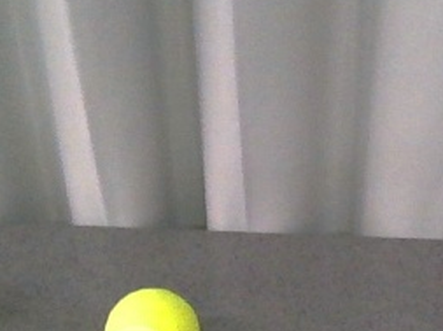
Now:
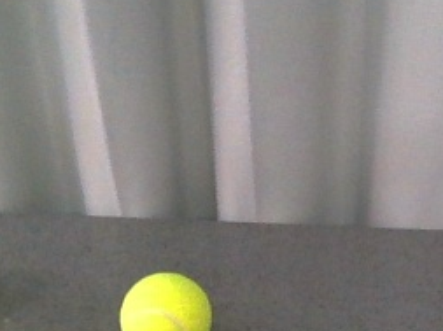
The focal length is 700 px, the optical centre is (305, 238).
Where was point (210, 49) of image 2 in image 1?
[199, 55]
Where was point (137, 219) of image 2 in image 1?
[124, 229]
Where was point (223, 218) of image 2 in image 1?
[212, 227]
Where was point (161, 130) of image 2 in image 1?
[149, 137]
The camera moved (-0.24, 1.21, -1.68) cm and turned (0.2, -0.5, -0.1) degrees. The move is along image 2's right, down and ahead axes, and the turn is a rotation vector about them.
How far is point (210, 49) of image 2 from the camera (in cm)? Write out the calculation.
Match in image 1: (199, 55)
Lens distortion: small
With the camera's turn undone = (199, 55) rotated by (-0.2, 0.5, 0.1) degrees = (206, 58)
Disparity in y = 58 - 49 = 9 px, too small to triangulate
Depth ~ 63.4 cm
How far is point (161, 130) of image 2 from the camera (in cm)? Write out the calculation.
Match in image 1: (149, 137)
Lens distortion: small
With the camera's turn undone = (149, 137) rotated by (-0.2, 0.5, 0.1) degrees = (156, 139)
Disparity in y = 139 - 130 = 9 px, too small to triangulate
Depth ~ 69.2 cm
